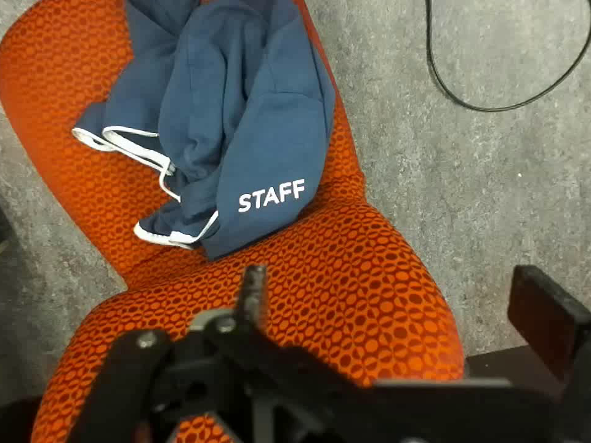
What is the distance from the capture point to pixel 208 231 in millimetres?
649

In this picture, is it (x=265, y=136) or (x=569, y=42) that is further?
(x=569, y=42)

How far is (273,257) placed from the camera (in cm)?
60.2

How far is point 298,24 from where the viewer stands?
630mm

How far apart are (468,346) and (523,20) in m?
1.060

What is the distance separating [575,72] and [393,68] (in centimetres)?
48.6

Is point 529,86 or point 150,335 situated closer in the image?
point 150,335

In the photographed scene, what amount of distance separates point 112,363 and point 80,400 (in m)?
0.490

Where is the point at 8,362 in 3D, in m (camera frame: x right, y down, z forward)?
(-0.954, 0.468, 1.511)

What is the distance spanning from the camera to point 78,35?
0.683 metres

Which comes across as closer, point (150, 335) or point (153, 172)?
point (150, 335)

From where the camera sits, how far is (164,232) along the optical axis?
0.760 m

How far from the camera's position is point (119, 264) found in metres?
0.814

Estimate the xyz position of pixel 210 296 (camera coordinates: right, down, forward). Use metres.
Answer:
(-0.114, 0.100, 0.604)

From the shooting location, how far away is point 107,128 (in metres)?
0.662

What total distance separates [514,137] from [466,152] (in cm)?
13.5

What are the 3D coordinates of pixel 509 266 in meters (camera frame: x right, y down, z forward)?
(0.688, 0.146, 1.447)

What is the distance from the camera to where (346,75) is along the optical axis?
1.163 meters

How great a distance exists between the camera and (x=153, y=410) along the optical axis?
0.092 m

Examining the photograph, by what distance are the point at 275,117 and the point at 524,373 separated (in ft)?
4.457

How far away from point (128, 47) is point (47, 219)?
2.694 ft

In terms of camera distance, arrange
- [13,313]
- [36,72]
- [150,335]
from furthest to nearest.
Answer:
1. [13,313]
2. [36,72]
3. [150,335]

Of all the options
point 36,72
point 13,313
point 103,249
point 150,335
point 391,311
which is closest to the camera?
point 150,335
